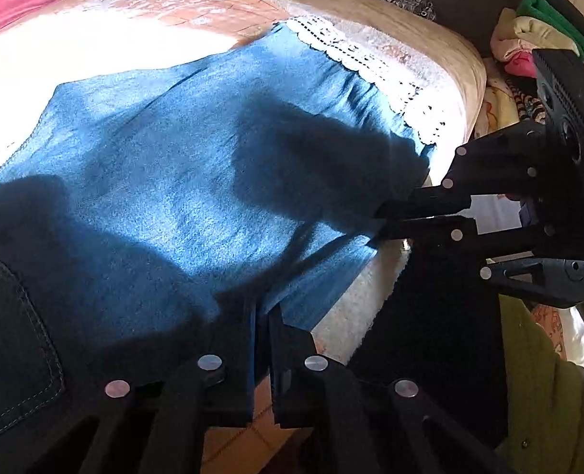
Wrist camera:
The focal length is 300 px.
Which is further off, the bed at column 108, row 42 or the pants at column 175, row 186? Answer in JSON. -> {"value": "bed"}
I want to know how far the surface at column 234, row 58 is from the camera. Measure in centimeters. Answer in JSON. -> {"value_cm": 18.3}
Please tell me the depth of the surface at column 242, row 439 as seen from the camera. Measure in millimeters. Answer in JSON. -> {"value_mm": 108}
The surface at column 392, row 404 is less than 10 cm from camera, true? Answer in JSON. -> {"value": true}
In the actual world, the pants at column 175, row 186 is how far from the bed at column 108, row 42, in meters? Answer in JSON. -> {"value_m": 0.273}
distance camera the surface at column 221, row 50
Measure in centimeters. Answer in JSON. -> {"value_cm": 24.6}
